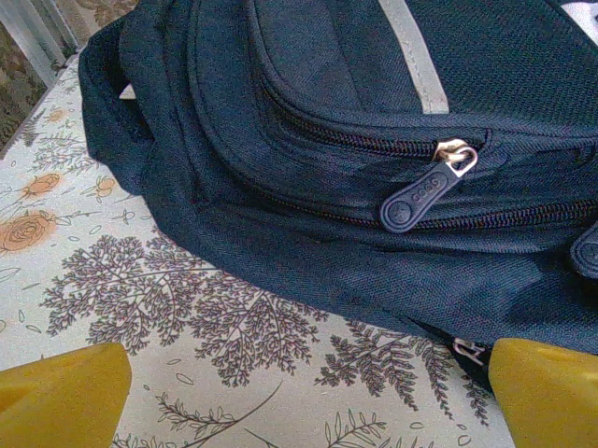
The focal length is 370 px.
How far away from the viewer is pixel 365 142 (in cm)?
13.0

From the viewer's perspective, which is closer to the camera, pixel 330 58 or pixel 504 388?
pixel 504 388

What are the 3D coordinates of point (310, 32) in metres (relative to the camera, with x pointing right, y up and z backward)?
(0.004, 0.080, -0.151)

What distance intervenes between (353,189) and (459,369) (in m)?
0.085

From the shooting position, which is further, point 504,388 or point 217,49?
point 217,49

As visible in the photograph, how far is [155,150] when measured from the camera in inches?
6.96

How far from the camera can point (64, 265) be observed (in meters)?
0.196

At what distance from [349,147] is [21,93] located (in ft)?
1.326

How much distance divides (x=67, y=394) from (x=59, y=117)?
28.7cm

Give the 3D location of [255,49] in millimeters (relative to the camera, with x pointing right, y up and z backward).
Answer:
(-19, 73, -151)

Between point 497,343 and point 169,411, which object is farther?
point 169,411

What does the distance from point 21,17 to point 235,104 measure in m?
0.367

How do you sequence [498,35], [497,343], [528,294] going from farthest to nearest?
[498,35] → [528,294] → [497,343]

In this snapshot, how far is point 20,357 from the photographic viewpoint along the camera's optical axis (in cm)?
16.6

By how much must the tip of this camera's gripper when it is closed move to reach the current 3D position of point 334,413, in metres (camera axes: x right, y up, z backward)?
(0.011, -0.039, -0.046)

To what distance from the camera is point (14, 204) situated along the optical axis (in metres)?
0.229

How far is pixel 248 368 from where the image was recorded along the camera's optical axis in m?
0.154

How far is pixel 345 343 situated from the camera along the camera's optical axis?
15.7 centimetres

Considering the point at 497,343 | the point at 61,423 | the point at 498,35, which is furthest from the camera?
the point at 498,35

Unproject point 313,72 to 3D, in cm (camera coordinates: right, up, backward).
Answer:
(0.4, 5.9, -14.0)

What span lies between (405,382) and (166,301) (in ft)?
0.377

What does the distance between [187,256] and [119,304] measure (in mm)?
40

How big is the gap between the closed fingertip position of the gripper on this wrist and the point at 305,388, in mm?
62

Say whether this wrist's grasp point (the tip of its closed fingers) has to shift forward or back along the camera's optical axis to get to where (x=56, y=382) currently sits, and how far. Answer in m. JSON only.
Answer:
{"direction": "back", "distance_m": 0.024}

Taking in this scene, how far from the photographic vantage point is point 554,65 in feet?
0.491

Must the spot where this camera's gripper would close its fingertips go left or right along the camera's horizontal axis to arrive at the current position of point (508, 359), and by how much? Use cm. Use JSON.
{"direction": "right", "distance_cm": 4.7}

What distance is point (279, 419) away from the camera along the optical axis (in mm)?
140
